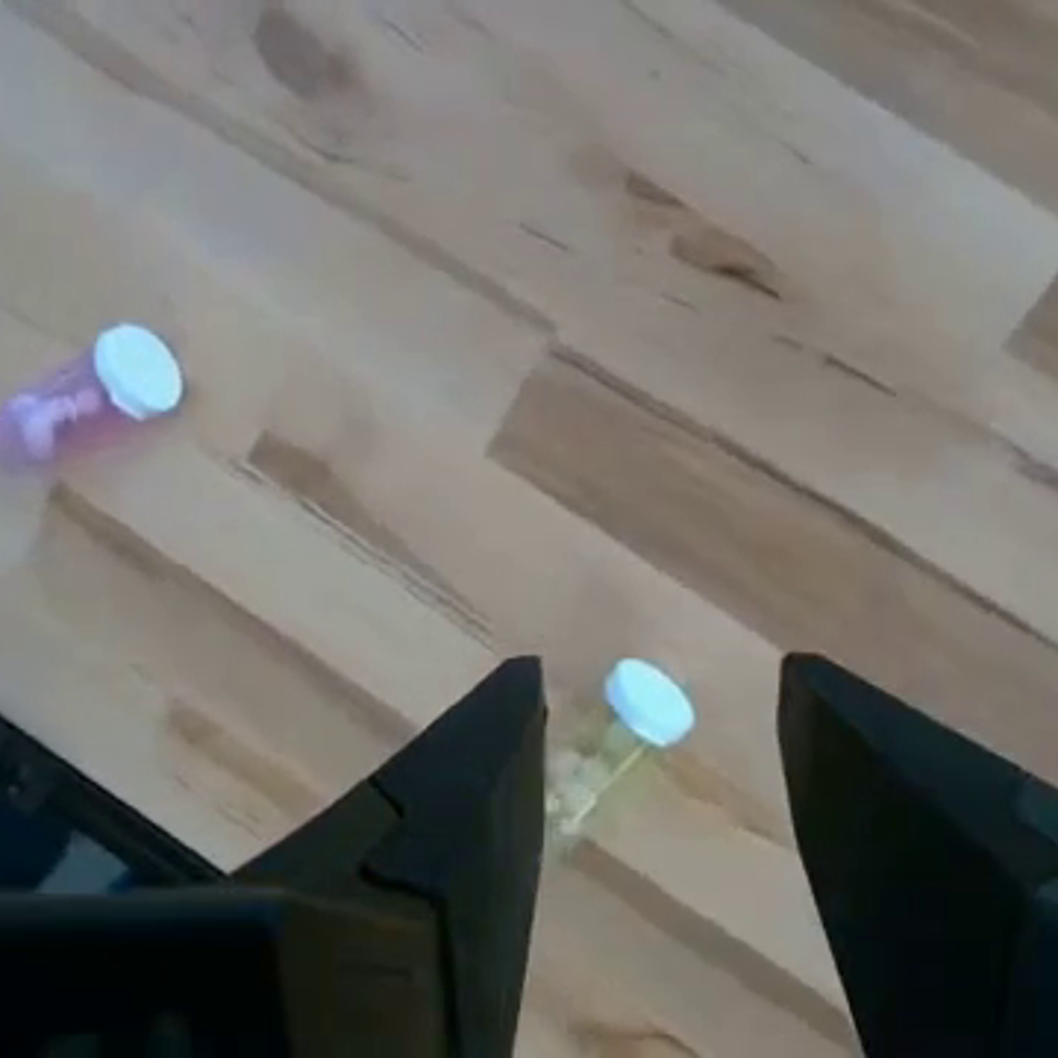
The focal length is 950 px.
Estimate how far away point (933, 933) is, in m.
0.070
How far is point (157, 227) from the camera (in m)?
0.283
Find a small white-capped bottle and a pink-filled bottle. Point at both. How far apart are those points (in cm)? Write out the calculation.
Small white-capped bottle: pixel (648, 718), depth ≈ 26.0 cm
Pink-filled bottle: pixel (113, 386), depth ≈ 27.2 cm
Gap across the image ≈ 17.9 cm
Depth gap = 27.2 − 26.0 = 1.2 cm
Straight-line distance = √(gap across the image² + depth gap²) = √(17.9² + 1.2²) = 17.9 cm
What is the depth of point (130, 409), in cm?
27.7
